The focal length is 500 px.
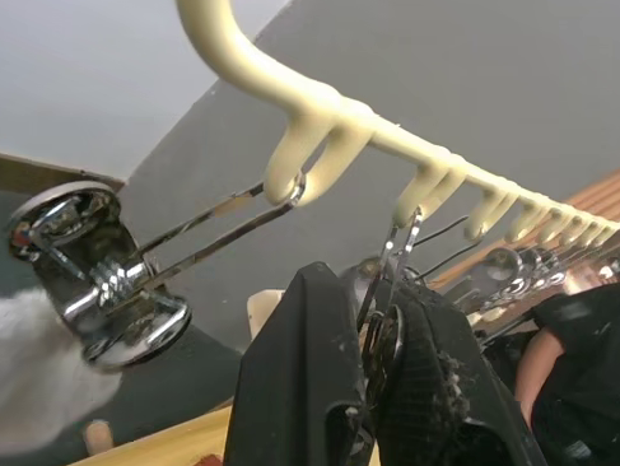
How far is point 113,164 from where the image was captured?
1057mm

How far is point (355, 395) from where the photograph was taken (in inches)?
2.38

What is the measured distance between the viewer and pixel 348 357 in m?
0.07

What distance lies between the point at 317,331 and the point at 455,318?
22 mm

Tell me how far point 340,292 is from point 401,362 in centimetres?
1.4

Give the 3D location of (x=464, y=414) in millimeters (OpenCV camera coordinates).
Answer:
(19, 22, 60)

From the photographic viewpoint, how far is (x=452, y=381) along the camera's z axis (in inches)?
2.54

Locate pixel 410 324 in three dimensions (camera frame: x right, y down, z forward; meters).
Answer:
(0.015, 0.014, 0.077)

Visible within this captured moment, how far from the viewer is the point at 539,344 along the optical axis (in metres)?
1.02

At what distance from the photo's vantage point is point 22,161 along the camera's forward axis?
0.94 m

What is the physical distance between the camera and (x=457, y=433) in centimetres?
6.0

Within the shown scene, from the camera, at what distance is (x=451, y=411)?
6.1 centimetres

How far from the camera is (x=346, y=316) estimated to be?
2.83 inches

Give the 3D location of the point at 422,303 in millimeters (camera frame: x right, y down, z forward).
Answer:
(17, 11, 78)
